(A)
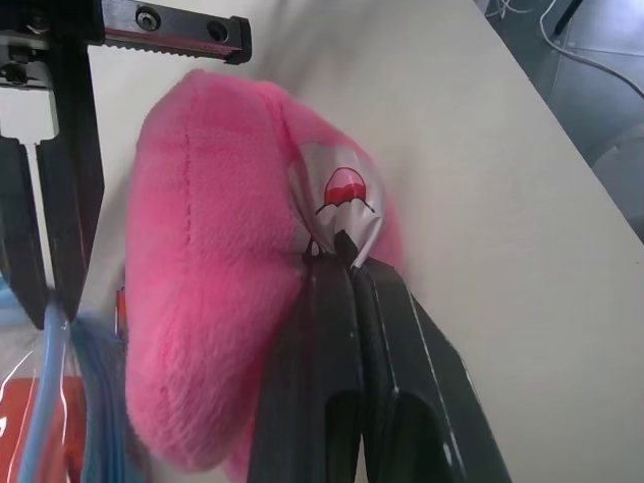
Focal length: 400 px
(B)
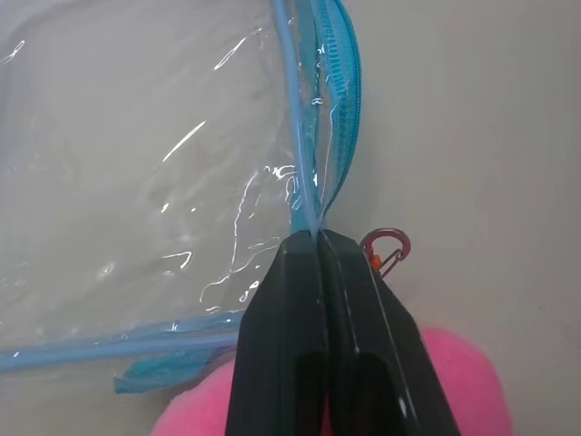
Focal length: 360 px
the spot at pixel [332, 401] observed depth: 6.4 cm.
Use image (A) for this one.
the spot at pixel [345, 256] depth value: 9.1 cm.
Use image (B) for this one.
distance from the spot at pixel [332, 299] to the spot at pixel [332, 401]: 1.8 cm.
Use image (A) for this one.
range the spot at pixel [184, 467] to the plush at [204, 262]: 3.2 cm.
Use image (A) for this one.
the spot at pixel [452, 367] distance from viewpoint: 6.0 cm.
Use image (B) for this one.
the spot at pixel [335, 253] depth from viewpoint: 7.6 cm.
